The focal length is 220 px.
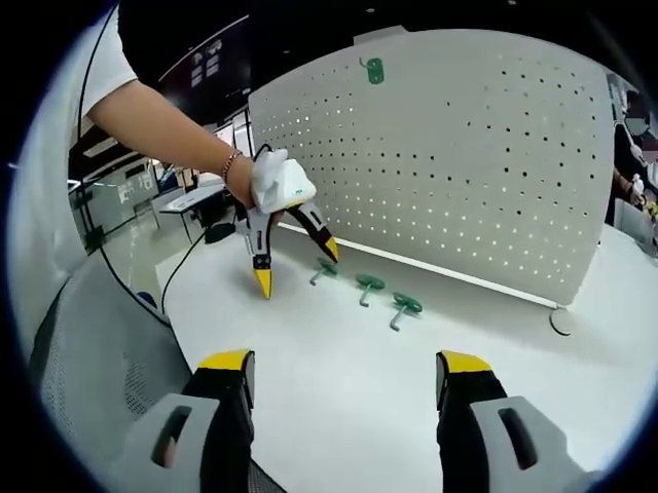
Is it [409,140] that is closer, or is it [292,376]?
[292,376]

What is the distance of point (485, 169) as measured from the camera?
21.7 centimetres

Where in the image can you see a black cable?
(183, 260)

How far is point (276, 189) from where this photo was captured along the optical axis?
0.806 ft

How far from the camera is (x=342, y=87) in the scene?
10.99 inches

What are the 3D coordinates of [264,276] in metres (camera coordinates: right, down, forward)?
(-0.111, 0.035, 0.300)

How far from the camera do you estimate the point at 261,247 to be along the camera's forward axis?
0.960 feet

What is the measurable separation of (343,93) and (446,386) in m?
0.38

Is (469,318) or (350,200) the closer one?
(469,318)

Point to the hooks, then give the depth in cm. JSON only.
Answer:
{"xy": [368, 285], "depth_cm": 31.4}

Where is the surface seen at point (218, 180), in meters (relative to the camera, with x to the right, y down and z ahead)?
(-0.503, -0.296, 0.754)

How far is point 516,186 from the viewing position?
0.647 ft

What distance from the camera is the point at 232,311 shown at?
0.955 ft

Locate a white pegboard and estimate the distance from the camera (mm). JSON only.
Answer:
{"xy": [463, 164], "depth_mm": 234}

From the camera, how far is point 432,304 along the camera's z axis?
0.27 m

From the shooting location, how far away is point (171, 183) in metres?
3.59

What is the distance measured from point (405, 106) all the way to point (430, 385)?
13.37 inches

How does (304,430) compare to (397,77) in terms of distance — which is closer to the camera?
(304,430)

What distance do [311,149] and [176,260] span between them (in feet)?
1.48

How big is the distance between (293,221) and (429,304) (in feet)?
1.23
